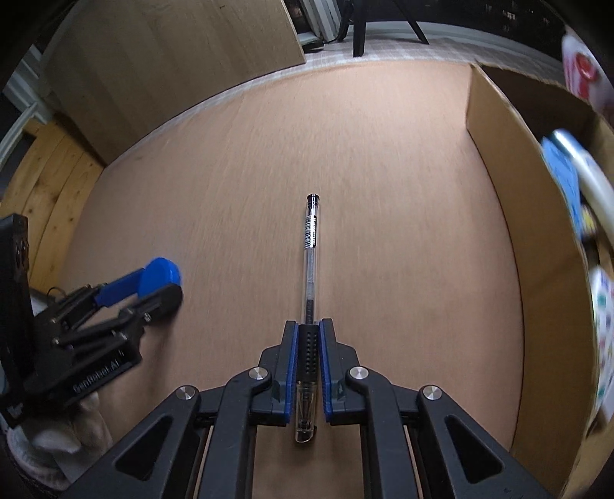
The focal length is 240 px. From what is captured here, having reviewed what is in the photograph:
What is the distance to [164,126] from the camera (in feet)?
1.129

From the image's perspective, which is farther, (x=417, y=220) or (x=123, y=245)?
(x=123, y=245)

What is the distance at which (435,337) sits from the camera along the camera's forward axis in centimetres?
10.8

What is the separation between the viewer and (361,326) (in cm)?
12.2

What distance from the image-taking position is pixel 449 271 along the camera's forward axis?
116 mm

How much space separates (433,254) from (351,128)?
0.128 m

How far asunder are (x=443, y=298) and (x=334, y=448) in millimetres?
102

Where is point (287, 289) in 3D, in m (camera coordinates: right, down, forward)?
(-0.012, 0.014, 0.143)

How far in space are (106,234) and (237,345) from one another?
0.308 metres

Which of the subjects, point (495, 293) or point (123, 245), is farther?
point (123, 245)

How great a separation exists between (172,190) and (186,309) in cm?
14.6

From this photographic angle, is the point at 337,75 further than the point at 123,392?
Yes

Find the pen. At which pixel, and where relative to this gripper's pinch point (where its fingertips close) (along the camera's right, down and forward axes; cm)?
[310,269], offset (0.0, -3.5, 1.1)

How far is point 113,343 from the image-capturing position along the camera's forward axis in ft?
0.298

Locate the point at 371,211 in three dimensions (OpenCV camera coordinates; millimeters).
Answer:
(40, -35, 144)

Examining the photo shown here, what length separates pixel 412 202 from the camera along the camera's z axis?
137 millimetres

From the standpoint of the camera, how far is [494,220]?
0.115 metres

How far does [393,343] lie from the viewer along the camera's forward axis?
11.4 cm

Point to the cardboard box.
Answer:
(510,215)
